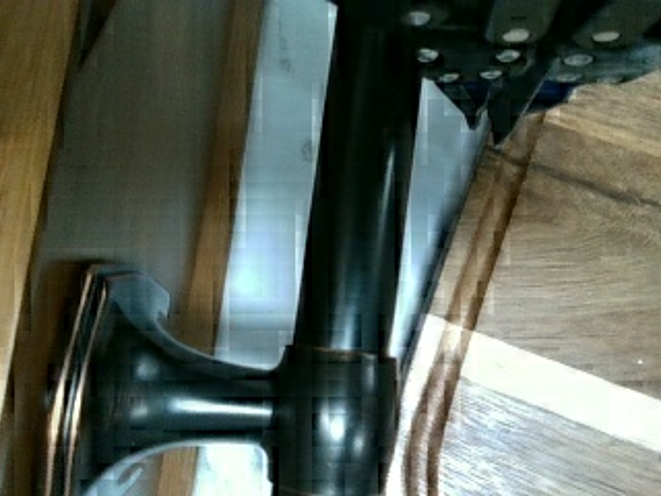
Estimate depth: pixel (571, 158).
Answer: Approximately 20.5 cm.
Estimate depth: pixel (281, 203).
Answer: Approximately 21.6 cm.
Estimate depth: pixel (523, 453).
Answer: Approximately 19.2 cm.
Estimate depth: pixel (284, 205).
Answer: Approximately 21.6 cm.
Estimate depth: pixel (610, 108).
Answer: Approximately 20.7 cm.
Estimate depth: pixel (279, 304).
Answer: Approximately 21.2 cm.
